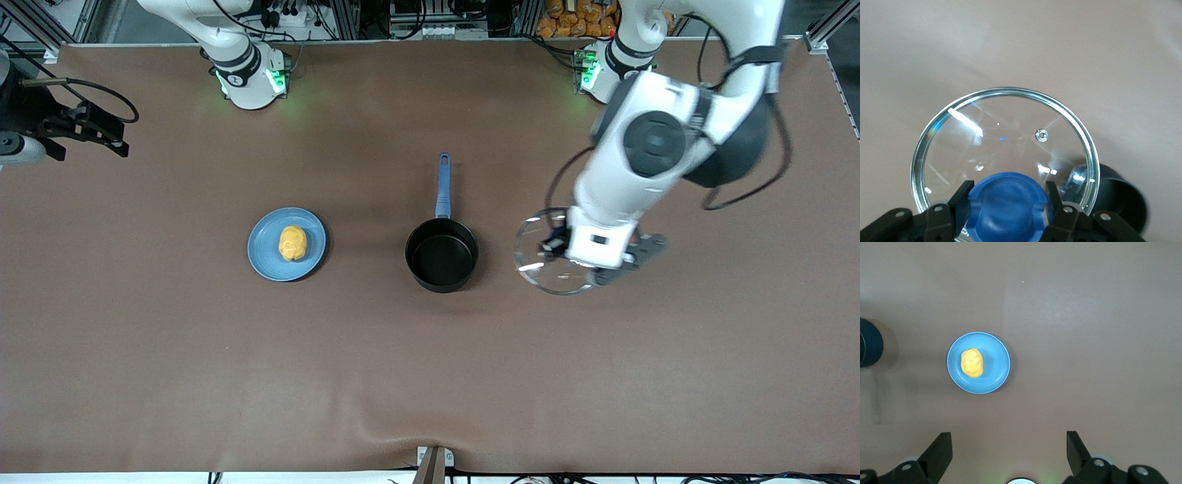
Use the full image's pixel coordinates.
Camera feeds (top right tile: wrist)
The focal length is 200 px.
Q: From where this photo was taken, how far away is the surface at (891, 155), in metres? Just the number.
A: 0.482
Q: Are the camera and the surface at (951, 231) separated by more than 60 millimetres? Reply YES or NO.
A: YES
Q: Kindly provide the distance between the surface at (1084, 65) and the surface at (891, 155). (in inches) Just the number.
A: 19.7
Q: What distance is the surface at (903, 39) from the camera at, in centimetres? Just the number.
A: 43.4
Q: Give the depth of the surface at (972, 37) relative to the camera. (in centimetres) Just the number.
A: 42.7
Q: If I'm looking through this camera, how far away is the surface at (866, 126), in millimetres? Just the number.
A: 474
